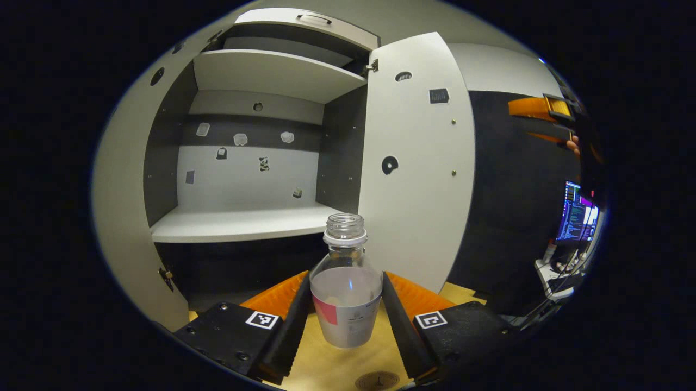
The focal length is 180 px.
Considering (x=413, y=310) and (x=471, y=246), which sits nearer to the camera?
(x=413, y=310)

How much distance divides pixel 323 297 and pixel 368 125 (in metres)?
0.40

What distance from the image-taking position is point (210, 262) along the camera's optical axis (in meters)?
0.36

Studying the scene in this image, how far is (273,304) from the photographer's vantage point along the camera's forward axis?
8.4cm

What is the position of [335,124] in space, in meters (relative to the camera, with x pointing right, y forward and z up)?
(-0.036, 0.511, 0.271)

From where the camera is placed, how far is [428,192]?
270 millimetres

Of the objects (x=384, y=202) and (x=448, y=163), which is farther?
(x=384, y=202)

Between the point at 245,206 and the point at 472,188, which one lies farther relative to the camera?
the point at 245,206

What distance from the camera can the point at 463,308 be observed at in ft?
0.20

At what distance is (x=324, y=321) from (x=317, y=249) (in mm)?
444

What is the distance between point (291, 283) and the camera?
0.12 m

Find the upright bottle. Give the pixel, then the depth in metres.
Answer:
[346,288], 0.109 metres

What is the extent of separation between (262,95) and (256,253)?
1.926 feet

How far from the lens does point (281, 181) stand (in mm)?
551

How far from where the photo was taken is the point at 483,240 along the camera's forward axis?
751mm

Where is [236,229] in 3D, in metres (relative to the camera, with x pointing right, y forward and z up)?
(-0.202, 0.268, -0.065)

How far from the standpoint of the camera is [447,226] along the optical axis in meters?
0.24

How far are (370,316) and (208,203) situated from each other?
535 mm

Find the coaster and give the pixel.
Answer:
(377, 380)
